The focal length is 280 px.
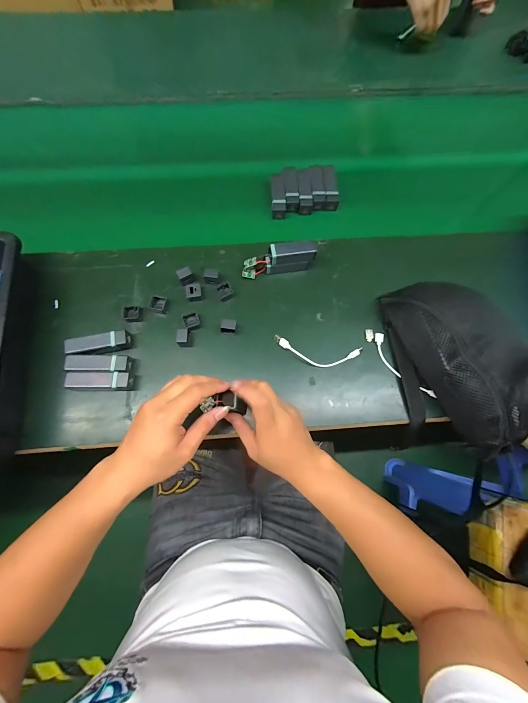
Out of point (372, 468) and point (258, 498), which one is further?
point (372, 468)

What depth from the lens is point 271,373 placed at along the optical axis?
456mm

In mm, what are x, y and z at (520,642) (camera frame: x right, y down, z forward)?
(502, 571, 555)

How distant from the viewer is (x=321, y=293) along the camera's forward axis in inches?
19.45

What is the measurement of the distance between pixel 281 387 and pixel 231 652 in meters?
0.296

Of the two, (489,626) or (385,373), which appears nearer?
(489,626)

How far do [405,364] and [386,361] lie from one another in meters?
0.028

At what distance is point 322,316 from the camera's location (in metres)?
0.483

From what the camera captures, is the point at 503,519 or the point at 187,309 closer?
the point at 187,309

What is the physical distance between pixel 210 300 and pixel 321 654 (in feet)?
1.478

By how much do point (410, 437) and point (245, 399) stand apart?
28.8 cm

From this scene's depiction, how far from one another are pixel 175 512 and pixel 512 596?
72.3cm

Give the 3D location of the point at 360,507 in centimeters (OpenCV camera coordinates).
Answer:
(12.4, 20.1, 36.6)

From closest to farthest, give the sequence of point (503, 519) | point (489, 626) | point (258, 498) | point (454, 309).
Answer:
point (489, 626) < point (454, 309) < point (258, 498) < point (503, 519)

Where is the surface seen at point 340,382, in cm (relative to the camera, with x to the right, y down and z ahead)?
(12.1, 5.0, 45.1)

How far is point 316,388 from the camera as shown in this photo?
44.7 cm

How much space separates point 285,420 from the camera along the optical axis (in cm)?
34.8

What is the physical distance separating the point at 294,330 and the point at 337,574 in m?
0.435

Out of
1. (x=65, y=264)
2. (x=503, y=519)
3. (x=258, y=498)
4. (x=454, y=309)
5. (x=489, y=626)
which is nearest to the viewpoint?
(x=489, y=626)

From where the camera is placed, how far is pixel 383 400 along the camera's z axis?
44.5cm

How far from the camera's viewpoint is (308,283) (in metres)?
0.497

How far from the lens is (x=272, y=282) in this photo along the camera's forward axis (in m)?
0.489

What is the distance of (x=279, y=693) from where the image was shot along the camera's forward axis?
0.677ft
